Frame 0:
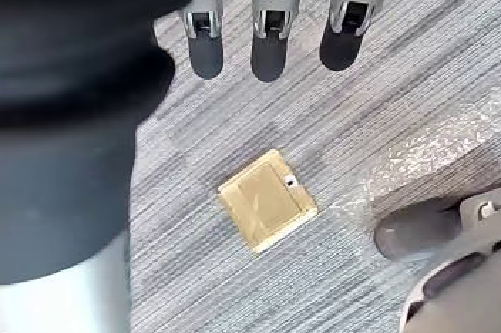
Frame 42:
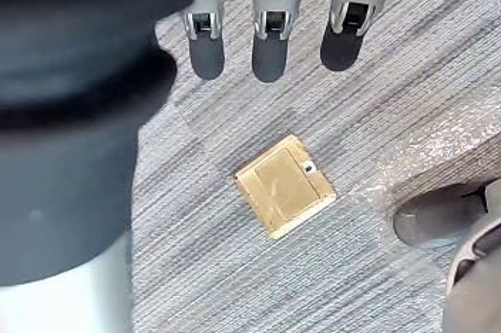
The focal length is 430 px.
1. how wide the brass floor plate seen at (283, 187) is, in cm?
11 centimeters
